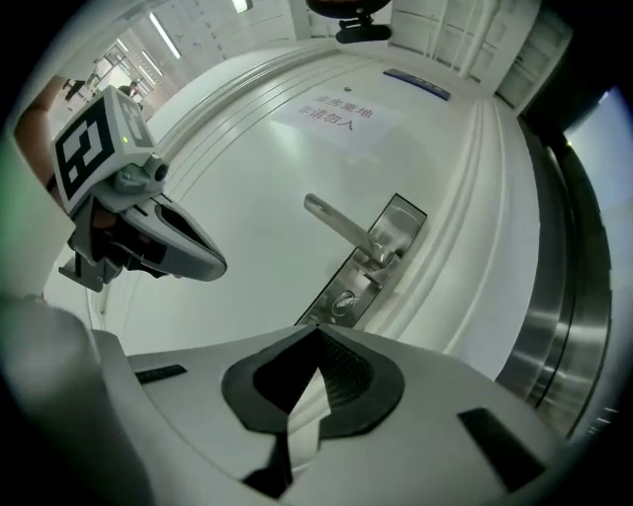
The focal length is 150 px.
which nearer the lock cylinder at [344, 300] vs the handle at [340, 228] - the handle
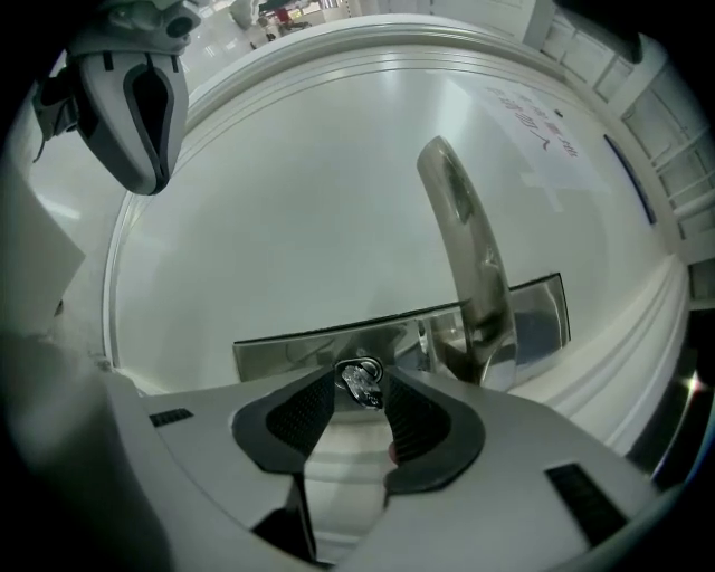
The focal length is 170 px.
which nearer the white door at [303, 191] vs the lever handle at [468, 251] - the lever handle
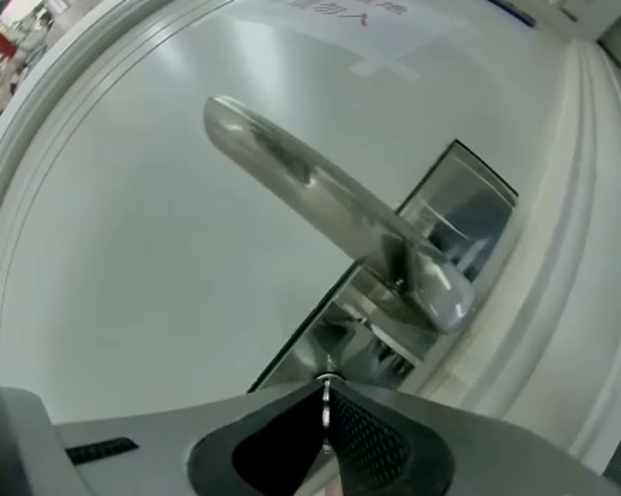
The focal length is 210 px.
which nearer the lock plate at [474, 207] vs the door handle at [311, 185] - the door handle
